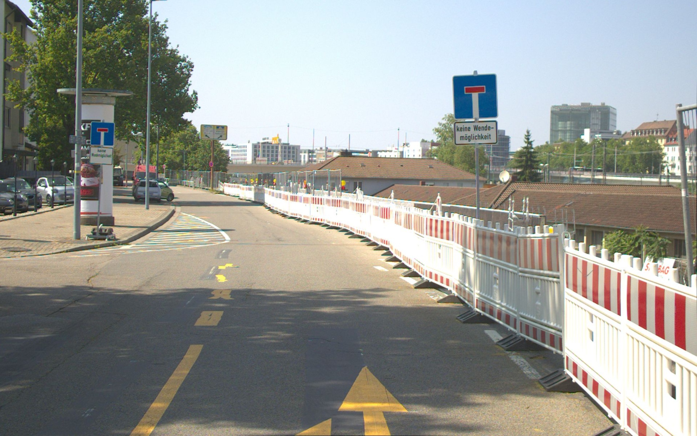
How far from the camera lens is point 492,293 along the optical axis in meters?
13.1

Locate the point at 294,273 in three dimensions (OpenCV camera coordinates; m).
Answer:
(-0.87, 1.01, 20.93)

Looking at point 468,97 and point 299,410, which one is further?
point 468,97

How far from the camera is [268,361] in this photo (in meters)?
10.7

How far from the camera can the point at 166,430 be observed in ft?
25.9

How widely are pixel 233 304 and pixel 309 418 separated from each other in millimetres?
7390

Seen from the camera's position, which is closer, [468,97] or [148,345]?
[148,345]

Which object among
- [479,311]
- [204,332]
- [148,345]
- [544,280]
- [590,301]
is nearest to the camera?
[590,301]

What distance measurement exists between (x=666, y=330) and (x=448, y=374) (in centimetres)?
403

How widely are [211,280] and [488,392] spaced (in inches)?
423

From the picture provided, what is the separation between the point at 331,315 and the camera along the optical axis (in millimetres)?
14374

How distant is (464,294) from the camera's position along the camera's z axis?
15.4 meters

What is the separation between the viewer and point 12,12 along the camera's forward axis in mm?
77906

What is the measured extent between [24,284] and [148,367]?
8614mm

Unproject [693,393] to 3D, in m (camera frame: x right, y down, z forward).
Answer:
(1.60, 0.82, 5.72)

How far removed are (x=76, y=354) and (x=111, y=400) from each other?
2.45 meters

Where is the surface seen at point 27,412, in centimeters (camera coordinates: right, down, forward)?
(-220, 136, 860)

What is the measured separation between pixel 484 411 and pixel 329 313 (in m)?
6.20

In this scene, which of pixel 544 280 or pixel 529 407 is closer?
pixel 529 407

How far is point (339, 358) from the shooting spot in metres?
11.0

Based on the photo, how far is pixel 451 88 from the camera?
16.7m

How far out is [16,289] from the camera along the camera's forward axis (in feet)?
57.4

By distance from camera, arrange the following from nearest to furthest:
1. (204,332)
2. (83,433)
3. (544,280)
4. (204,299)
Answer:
(83,433) < (544,280) < (204,332) < (204,299)
